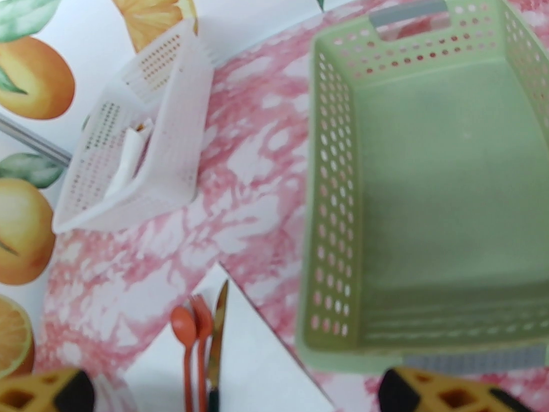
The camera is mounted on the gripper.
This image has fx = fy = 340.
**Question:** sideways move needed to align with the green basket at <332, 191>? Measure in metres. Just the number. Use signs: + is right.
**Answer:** +0.067

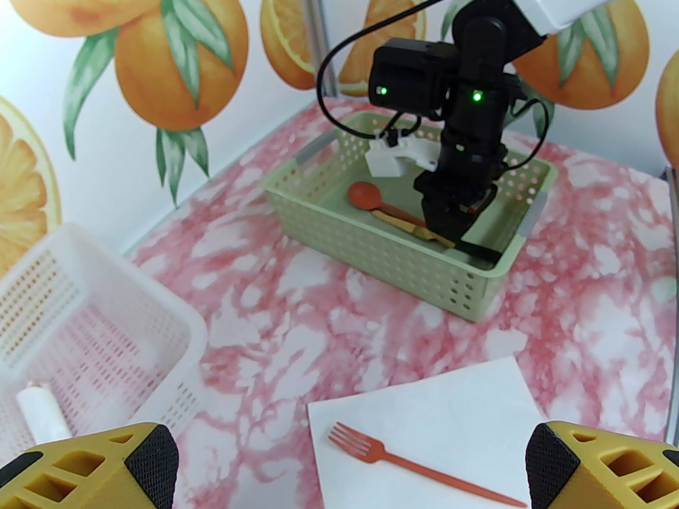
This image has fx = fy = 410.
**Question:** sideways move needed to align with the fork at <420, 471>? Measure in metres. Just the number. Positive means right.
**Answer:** +0.067

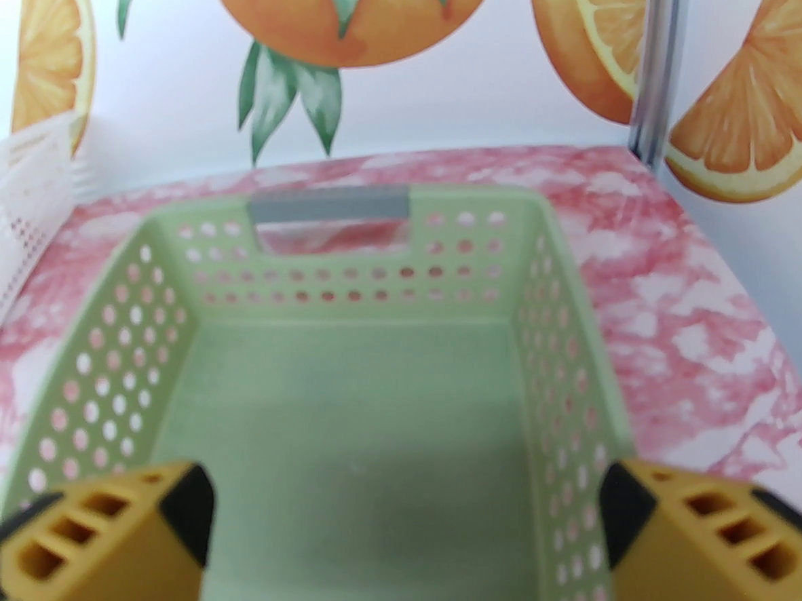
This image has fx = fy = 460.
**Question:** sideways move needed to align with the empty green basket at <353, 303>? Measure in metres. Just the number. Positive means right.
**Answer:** -0.032

